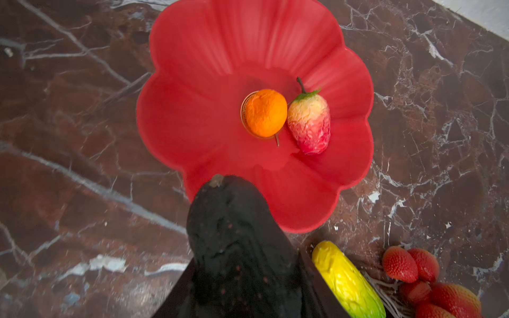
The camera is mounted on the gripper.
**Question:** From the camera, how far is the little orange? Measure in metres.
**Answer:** 0.187

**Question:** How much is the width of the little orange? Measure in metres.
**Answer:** 0.047

